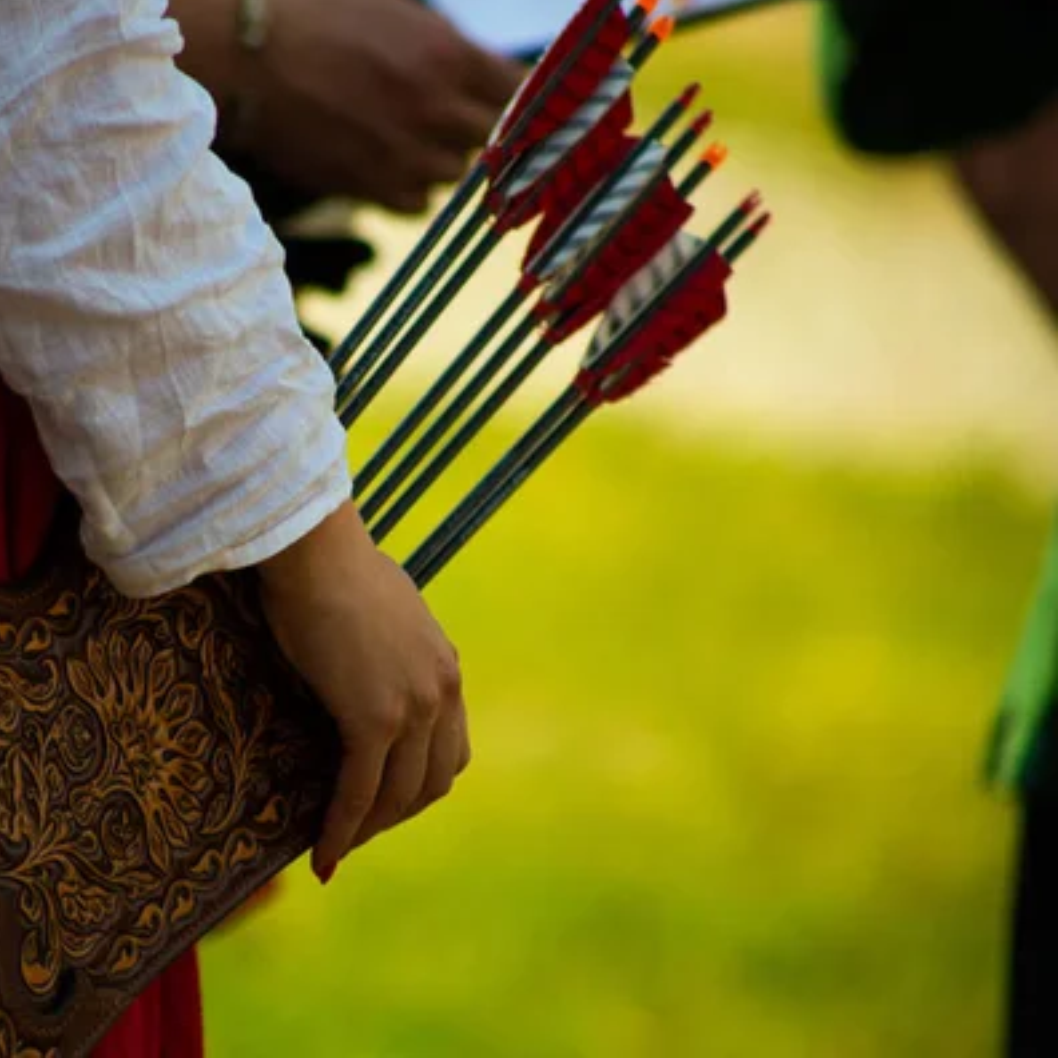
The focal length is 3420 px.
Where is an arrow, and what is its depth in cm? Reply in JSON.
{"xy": [610, 367], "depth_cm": 154.3}
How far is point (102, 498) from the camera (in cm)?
135.3
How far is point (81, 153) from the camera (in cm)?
130.3
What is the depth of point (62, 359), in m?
1.325
